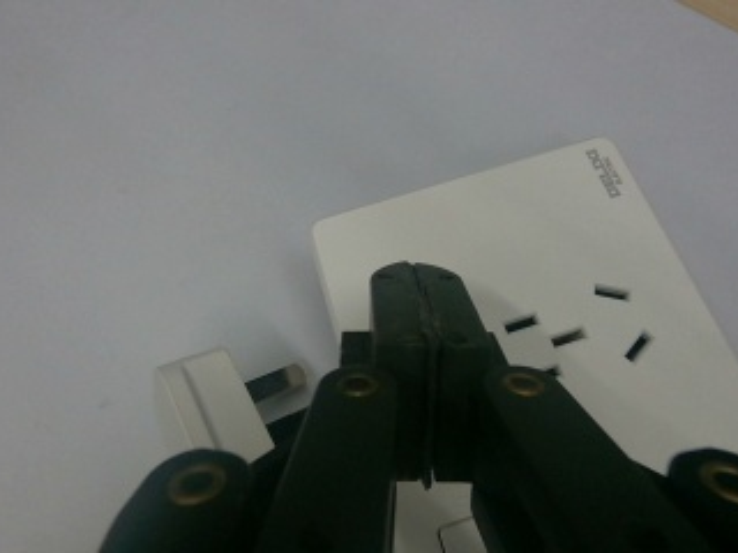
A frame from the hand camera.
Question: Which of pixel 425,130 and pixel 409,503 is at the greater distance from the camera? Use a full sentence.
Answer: When pixel 425,130 and pixel 409,503 are compared by camera distance, the farther is pixel 425,130.

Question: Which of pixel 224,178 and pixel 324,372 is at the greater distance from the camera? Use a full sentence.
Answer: When pixel 224,178 and pixel 324,372 are compared by camera distance, the farther is pixel 224,178.

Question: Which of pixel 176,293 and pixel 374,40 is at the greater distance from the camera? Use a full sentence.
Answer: When pixel 176,293 and pixel 374,40 are compared by camera distance, the farther is pixel 374,40.

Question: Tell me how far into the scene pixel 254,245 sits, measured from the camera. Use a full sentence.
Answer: The scene depth at pixel 254,245 is 6.3 in.

